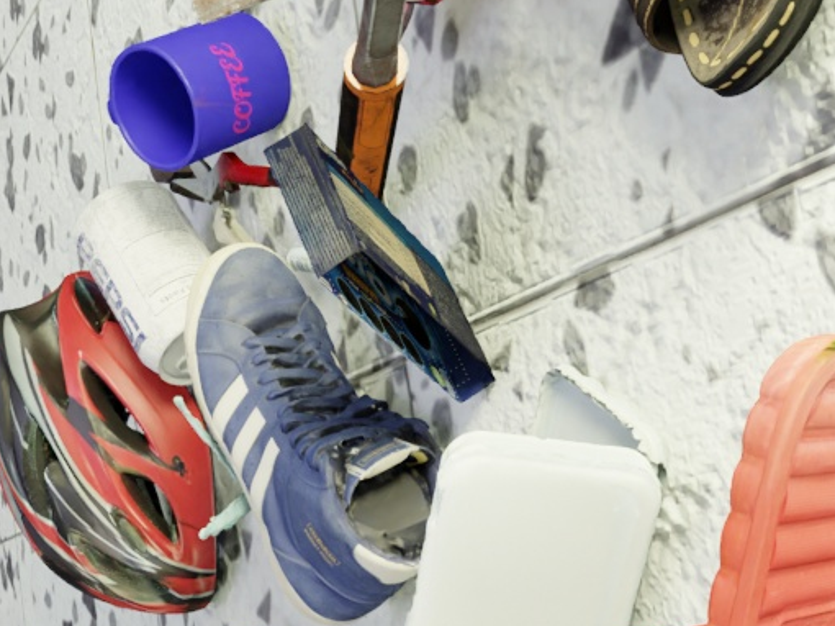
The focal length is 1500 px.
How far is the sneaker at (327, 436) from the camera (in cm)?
82.3
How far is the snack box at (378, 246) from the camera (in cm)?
71.3
